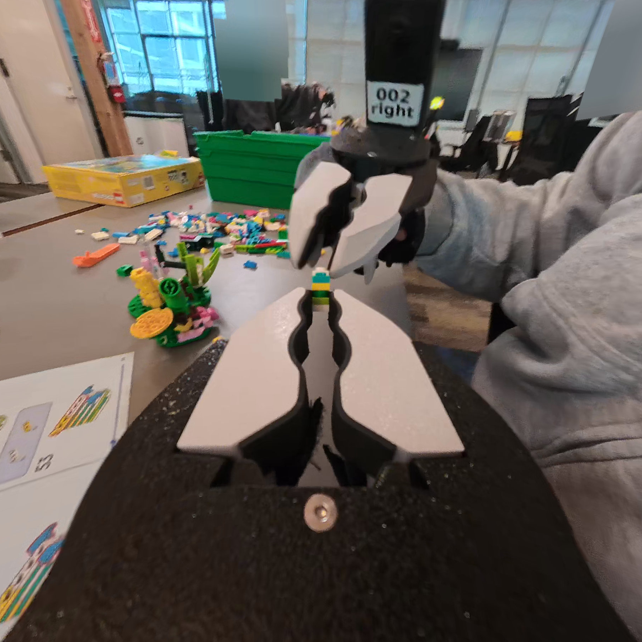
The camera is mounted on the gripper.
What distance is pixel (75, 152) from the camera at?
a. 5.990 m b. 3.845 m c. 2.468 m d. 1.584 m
b

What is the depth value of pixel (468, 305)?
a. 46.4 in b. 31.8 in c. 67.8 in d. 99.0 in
c

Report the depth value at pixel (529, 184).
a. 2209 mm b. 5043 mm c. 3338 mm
a

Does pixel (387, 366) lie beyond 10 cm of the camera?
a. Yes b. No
b

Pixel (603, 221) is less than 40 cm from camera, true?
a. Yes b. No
a

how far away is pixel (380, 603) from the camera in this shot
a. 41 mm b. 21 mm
a

